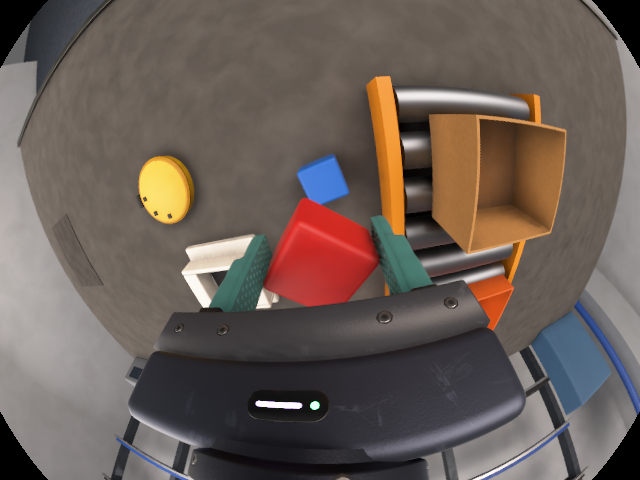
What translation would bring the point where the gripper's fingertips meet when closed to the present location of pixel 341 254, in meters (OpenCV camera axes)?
(0.012, 0.009, -0.041)

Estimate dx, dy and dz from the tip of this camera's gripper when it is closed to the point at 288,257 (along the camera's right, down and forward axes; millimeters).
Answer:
(-16, 11, -40)

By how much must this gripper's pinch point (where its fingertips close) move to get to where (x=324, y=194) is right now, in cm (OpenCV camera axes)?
(0.6, -5.3, 10.7)

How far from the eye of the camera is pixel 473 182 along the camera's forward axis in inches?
5.97

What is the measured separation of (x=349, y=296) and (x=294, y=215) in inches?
2.26

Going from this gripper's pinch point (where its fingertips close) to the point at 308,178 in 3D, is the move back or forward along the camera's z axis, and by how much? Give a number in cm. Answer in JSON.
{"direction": "forward", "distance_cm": 9.8}

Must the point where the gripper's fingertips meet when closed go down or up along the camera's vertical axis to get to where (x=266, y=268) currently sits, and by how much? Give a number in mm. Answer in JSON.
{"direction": "down", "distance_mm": 20}

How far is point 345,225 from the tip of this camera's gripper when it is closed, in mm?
29

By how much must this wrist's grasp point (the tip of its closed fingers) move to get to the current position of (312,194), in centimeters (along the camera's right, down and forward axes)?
(-0.8, -5.3, 10.7)

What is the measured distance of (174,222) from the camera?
0.303m

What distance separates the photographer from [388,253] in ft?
0.342

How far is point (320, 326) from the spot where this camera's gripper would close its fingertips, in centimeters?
9.8

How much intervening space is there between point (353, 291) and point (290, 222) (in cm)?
5.5

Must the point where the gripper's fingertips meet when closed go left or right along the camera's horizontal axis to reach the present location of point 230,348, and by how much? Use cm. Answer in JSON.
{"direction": "left", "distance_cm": 2.6}

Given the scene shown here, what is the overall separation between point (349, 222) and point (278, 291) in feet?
0.200

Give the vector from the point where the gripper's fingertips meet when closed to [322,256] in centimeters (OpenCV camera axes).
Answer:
(0.2, 1.0, -4.0)

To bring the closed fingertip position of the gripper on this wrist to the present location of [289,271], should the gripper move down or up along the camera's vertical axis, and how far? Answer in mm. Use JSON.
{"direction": "down", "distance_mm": 19}

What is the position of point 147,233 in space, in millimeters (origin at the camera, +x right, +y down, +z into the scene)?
(-339, -13, 337)

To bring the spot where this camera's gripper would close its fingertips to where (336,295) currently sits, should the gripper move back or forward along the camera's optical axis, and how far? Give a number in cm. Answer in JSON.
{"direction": "back", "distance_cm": 2.7}

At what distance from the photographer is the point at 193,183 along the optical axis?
0.957 ft
